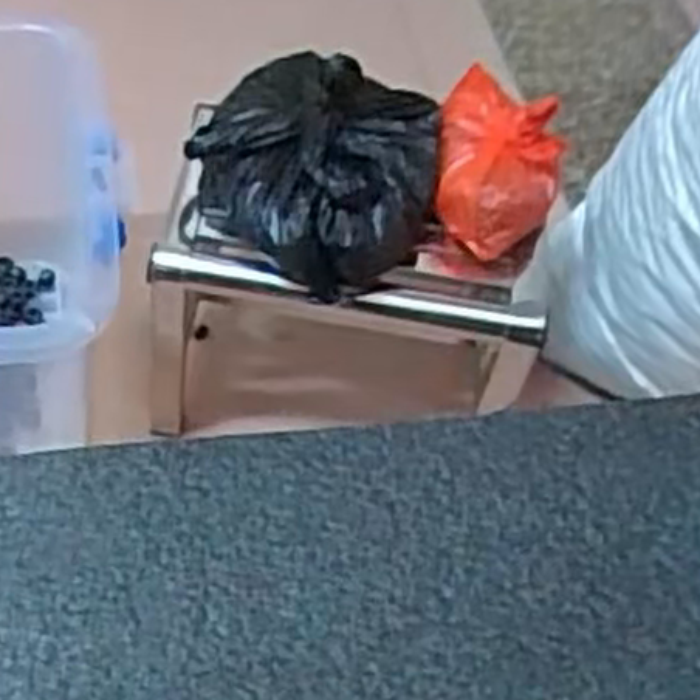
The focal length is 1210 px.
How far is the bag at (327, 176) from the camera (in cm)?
89.8
